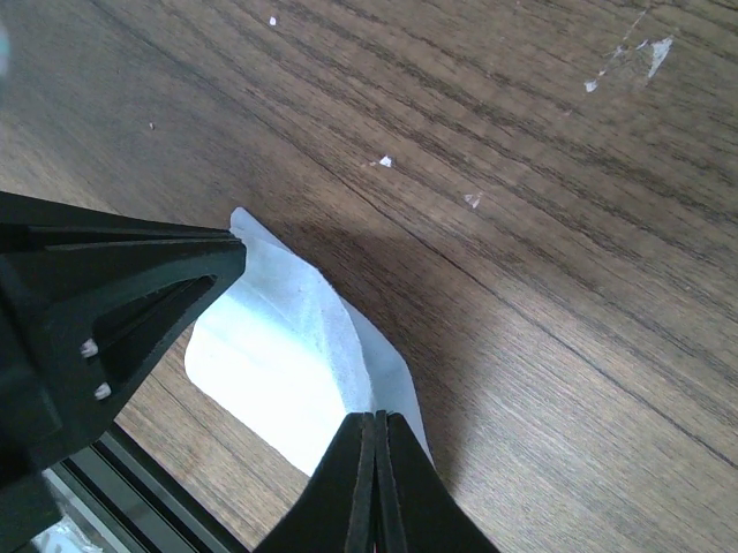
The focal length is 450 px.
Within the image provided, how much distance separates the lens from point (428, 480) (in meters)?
0.07

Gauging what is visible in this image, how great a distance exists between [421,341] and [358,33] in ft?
0.37

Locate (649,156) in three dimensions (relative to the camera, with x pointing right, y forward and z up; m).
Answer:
(0.082, 0.130, 0.035)

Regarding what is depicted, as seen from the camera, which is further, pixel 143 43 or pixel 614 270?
pixel 143 43

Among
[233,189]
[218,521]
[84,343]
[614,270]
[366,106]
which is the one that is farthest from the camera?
[218,521]

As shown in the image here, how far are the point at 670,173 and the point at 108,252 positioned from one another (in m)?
0.16

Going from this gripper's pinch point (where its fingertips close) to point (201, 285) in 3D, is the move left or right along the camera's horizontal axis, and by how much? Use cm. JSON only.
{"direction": "left", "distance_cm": 6.0}

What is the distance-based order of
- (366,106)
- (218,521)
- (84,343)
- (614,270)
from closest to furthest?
(84,343), (614,270), (366,106), (218,521)

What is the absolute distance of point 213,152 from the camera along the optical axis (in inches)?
7.34

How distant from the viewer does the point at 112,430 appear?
243mm

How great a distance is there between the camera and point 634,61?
12.7 cm

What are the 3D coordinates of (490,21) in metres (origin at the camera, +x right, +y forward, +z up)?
(0.039, 0.139, 0.080)

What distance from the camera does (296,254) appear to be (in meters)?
0.18

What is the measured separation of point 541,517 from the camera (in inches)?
6.36

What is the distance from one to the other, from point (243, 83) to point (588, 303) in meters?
0.15

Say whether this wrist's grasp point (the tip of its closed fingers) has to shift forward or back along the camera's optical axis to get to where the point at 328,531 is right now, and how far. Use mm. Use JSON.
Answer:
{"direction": "back", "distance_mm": 41}

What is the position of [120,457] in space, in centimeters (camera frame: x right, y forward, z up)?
(-13.4, 24.3, -9.9)

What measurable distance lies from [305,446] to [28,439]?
0.386ft

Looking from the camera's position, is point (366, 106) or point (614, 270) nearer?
point (614, 270)

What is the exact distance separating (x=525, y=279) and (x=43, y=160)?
23.8 cm

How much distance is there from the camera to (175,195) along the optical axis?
19.8cm

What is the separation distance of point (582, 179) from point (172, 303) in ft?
0.46

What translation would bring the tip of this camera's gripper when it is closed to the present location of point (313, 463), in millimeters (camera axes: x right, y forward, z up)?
(-25, 99, -47)

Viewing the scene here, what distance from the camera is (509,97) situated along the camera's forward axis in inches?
5.55

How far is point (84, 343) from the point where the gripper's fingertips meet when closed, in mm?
80

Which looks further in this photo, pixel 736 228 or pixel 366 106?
pixel 366 106

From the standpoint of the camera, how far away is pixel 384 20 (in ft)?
0.49
